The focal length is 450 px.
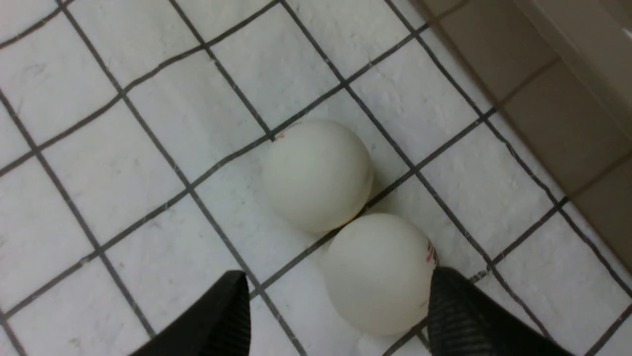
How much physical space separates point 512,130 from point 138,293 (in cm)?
16.4

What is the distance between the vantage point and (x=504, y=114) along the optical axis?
18.9 centimetres

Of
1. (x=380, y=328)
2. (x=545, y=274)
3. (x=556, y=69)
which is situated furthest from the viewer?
(x=545, y=274)

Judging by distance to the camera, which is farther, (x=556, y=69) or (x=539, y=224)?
(x=539, y=224)

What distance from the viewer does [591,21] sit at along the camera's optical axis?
0.334 feet

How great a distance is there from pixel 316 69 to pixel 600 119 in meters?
0.11

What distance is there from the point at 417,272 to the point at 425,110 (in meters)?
0.08

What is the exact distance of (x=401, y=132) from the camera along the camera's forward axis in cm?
19.0

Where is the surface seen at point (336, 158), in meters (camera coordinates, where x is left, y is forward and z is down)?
(-0.004, 0.149, -0.009)

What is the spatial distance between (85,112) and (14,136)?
0.092 ft

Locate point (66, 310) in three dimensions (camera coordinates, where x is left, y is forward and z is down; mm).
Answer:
(94, 163, 45)

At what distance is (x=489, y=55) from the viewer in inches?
6.41

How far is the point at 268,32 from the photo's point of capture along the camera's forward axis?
19.6cm

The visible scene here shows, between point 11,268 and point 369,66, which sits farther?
point 369,66

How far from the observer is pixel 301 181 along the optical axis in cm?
14.8

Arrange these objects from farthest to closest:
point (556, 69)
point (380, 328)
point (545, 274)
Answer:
point (545, 274) > point (380, 328) > point (556, 69)

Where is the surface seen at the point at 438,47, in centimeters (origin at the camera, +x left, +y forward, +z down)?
(-5.0, 19.9, -6.2)

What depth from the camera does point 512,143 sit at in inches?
7.57

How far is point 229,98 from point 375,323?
10.7 cm

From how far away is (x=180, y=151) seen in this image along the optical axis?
0.591 ft

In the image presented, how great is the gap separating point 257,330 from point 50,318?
75mm

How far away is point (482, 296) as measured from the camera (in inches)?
3.81
